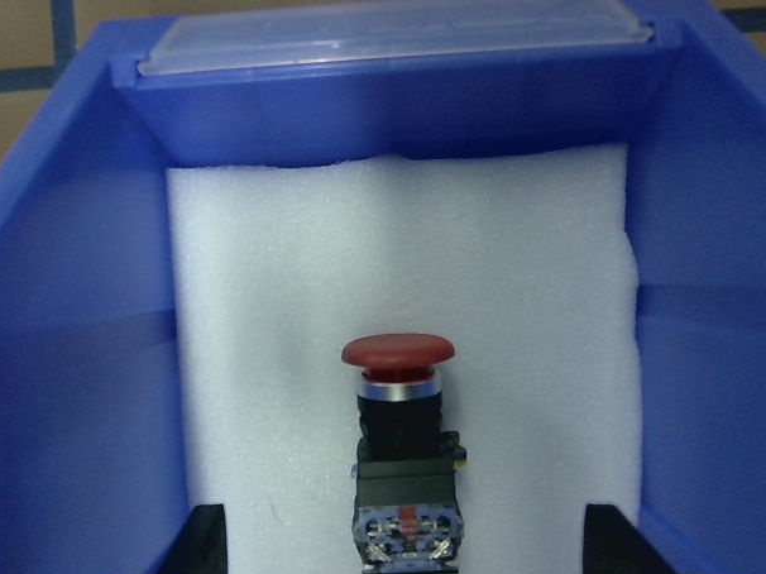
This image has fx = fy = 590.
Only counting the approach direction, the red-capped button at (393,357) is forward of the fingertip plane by 3.0 centimetres.
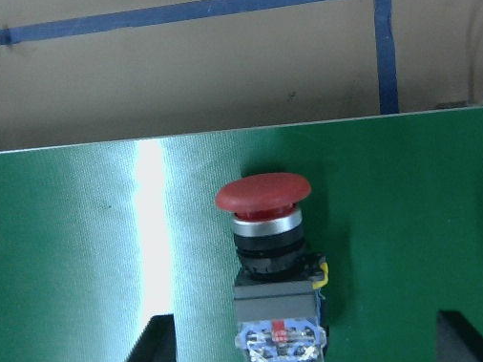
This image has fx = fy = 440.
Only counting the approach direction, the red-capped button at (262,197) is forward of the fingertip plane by 2.2 centimetres.
